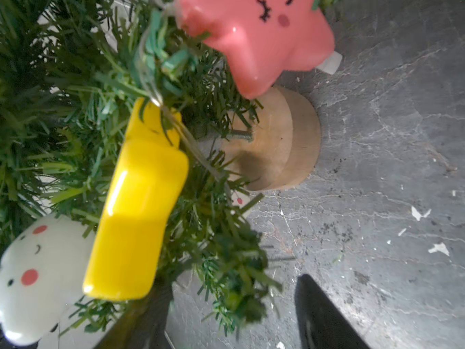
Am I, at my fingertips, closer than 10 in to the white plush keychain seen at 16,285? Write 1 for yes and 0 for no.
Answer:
1
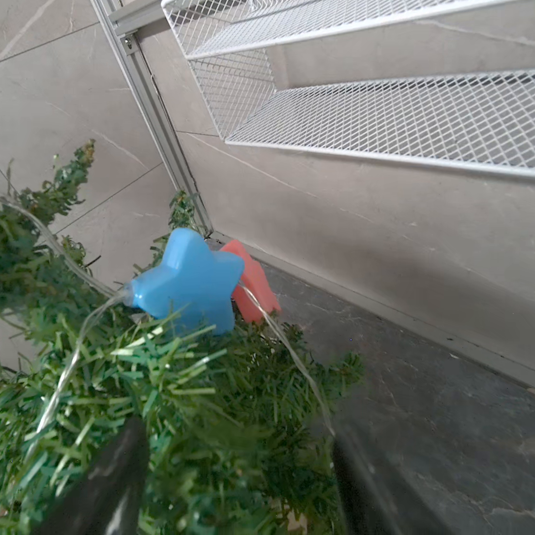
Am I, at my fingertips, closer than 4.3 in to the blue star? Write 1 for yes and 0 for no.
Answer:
1
